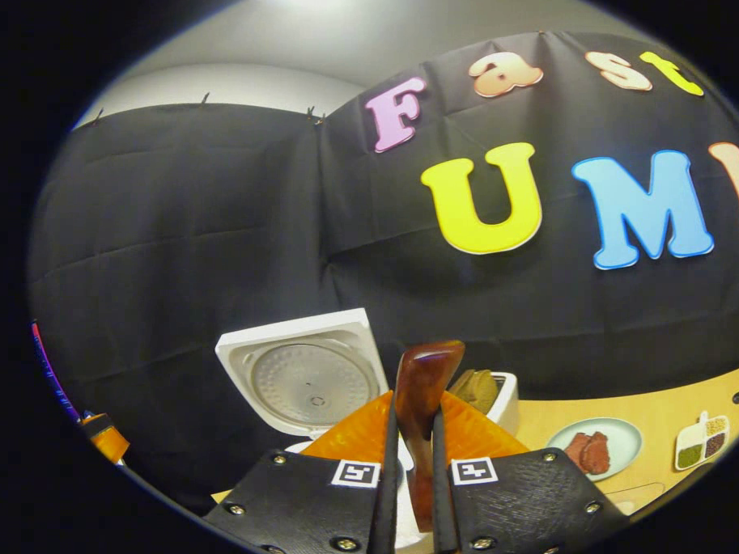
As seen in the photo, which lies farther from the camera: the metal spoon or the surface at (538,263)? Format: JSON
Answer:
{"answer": null}
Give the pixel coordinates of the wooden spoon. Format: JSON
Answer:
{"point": [422, 406]}
